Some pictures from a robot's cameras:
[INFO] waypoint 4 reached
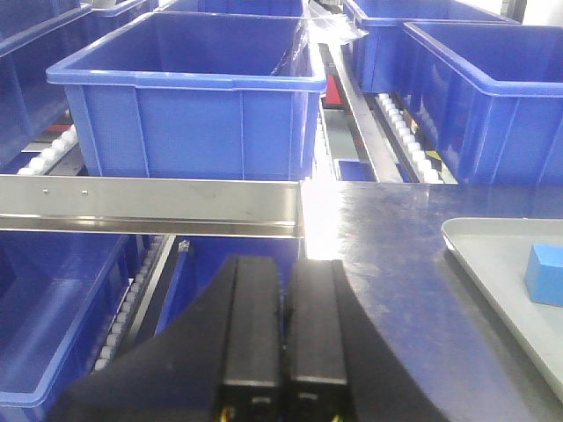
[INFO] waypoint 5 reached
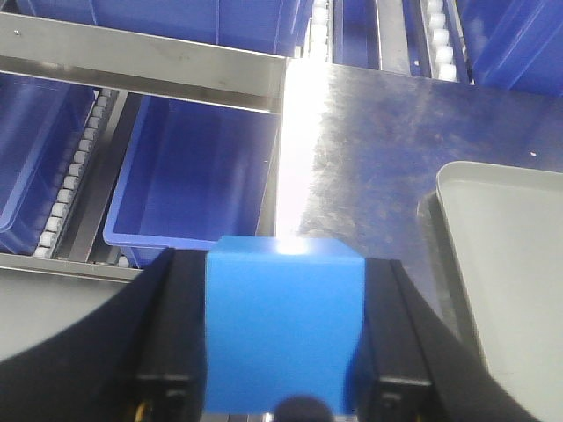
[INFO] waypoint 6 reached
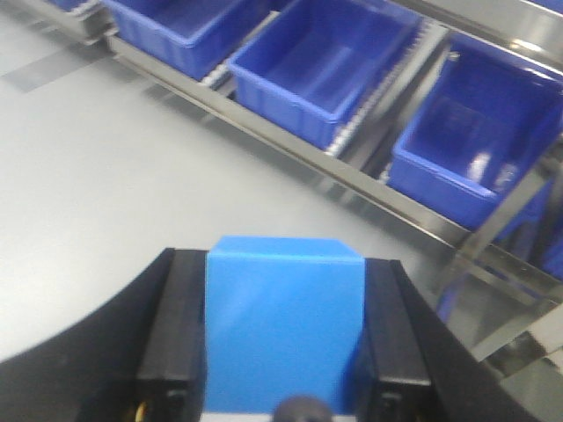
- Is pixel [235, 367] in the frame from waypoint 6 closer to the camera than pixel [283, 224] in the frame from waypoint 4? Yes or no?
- Yes
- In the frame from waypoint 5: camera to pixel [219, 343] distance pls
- 3.6 in
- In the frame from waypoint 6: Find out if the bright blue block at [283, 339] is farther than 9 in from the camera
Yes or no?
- No
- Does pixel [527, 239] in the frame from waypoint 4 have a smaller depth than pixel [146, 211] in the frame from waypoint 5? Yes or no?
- Yes
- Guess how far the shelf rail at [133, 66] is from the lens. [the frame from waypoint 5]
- 20.7 in
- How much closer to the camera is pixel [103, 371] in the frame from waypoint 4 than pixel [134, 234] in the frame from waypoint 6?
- 47.9 in
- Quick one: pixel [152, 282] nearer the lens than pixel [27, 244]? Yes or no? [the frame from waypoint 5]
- Yes
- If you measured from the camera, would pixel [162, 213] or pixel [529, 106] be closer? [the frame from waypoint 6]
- Pixel [529, 106]
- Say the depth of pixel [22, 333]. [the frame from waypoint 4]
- 46.2 in
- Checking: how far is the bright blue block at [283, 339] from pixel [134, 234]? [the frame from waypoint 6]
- 49.3 in
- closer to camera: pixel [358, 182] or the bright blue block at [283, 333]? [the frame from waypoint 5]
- The bright blue block at [283, 333]
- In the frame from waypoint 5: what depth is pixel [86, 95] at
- 40.9 in
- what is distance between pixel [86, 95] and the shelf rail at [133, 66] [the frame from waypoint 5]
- 23.1 in
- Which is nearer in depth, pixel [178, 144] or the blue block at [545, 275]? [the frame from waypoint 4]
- The blue block at [545, 275]
